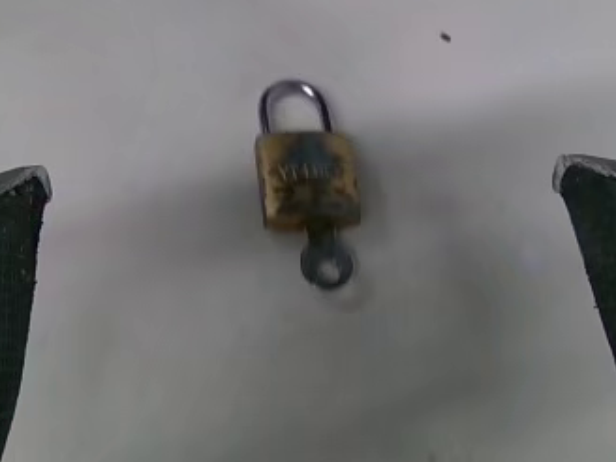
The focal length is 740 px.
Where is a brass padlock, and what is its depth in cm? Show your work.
Position in the image: (305, 168)
Edges: (260, 190), (355, 179)
Span in the image = sqrt((355 - 260)**2 + (190 - 179)**2) = 96 px
Physical span ~ 2.3 cm
Depth = focal length * physical span / span in the image = 740 * 2.3 / 96 = 17.7 cm
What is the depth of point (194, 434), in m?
0.151
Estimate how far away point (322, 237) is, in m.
0.178
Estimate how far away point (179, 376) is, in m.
0.157
